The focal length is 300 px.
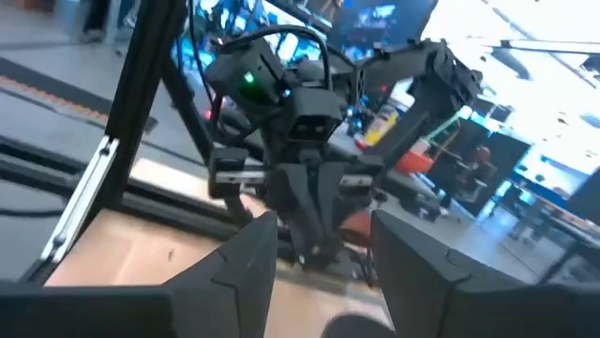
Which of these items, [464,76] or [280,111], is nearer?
[280,111]

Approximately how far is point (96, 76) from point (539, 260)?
18.690ft

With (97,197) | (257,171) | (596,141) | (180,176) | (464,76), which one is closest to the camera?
(257,171)

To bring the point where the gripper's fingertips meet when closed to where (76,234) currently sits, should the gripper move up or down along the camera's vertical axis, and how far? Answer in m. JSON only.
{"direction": "down", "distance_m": 0.055}

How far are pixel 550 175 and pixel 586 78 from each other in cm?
131.4

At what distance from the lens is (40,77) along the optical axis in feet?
7.96

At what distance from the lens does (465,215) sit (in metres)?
4.69

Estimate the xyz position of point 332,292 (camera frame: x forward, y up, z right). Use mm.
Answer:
(503, -201, 58)

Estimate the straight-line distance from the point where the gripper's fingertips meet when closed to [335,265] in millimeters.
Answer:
458

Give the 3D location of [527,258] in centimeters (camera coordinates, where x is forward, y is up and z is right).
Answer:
(407.8, -118.9, 312.1)

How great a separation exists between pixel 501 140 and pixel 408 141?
15.754 ft

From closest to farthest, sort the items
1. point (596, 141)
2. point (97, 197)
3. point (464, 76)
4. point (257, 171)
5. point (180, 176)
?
1. point (257, 171)
2. point (97, 197)
3. point (464, 76)
4. point (180, 176)
5. point (596, 141)

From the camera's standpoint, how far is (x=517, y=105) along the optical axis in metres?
4.32

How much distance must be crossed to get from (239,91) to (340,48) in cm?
88.7

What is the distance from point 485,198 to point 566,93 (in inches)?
68.54

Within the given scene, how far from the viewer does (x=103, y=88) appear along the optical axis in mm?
2813

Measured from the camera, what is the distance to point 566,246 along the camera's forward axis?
2.61 meters

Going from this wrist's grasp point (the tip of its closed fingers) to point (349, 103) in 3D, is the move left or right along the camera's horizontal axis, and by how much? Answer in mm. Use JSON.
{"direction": "right", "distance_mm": 55}

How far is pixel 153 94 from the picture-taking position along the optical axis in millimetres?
380

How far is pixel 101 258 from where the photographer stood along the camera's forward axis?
35.4 centimetres

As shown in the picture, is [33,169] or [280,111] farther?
[33,169]

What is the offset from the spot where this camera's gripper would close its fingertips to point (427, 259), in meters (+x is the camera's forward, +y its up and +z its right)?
(-0.039, -0.002, 0.019)

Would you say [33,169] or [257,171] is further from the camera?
[33,169]

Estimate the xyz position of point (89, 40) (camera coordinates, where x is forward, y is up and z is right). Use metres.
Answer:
(3.989, 1.719, -2.749)

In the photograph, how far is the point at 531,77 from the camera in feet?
13.79

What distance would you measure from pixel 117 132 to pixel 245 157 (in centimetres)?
20.4

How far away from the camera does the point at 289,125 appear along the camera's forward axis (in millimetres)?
292
